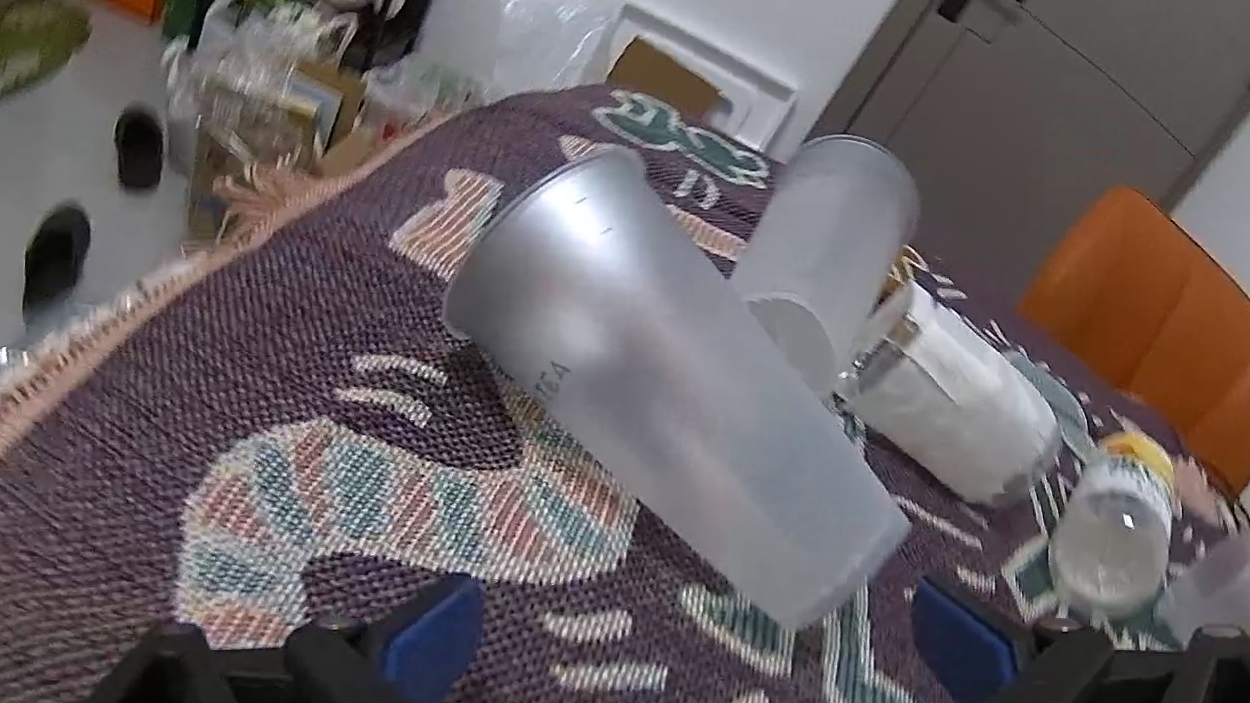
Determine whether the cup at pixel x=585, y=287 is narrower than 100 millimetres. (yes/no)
yes
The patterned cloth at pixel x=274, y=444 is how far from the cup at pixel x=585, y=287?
100 millimetres
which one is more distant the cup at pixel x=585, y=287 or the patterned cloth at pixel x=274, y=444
the cup
